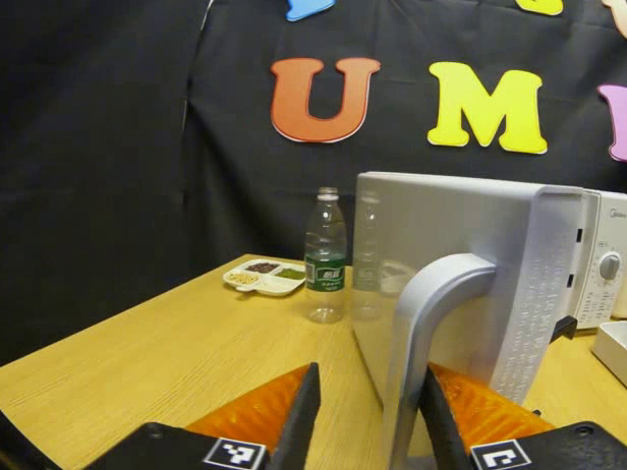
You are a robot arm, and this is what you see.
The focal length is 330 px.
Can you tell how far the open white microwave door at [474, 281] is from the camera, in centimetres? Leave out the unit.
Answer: 11.1
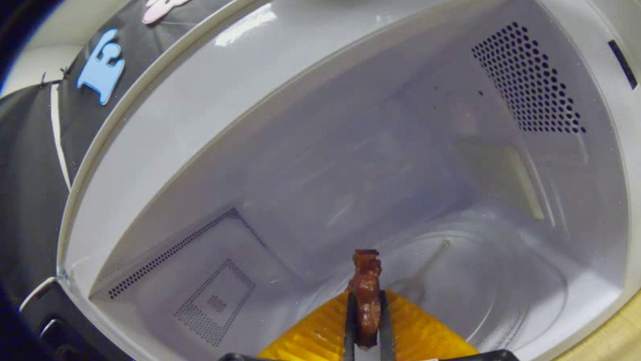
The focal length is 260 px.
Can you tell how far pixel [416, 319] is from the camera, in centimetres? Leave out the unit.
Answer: 9.1
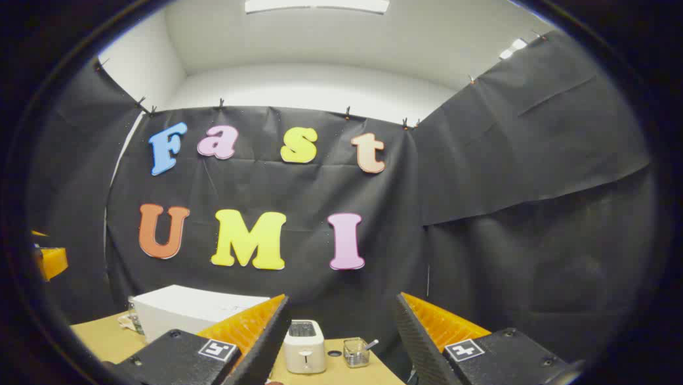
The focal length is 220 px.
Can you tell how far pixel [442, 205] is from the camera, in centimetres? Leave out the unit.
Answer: 94.0
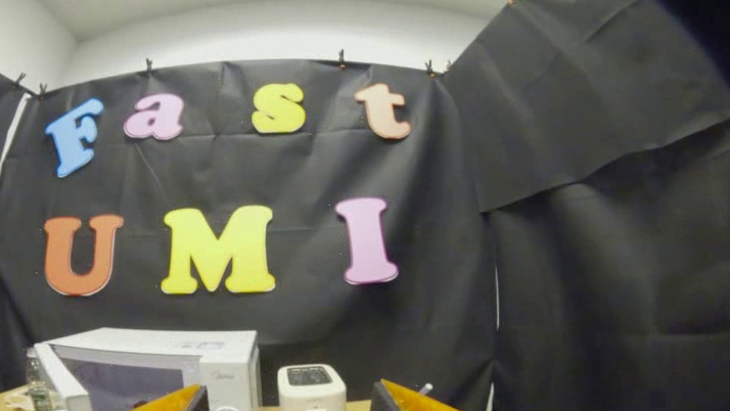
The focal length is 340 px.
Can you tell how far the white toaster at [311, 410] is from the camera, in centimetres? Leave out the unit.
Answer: 47.0
